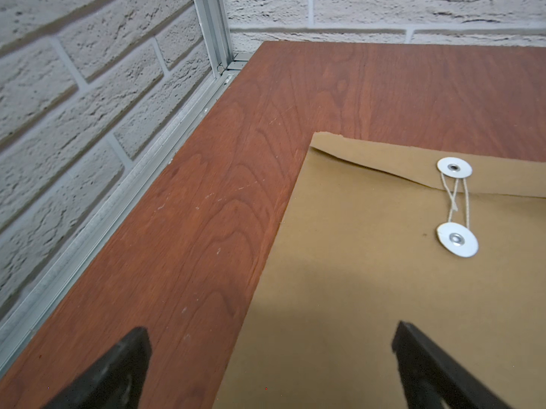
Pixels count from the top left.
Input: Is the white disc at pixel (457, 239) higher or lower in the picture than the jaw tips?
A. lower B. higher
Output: B
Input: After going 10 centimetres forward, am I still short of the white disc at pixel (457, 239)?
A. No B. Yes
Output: A
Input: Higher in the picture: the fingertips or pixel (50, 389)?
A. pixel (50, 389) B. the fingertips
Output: B
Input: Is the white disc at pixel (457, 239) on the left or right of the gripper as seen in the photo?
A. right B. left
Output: A
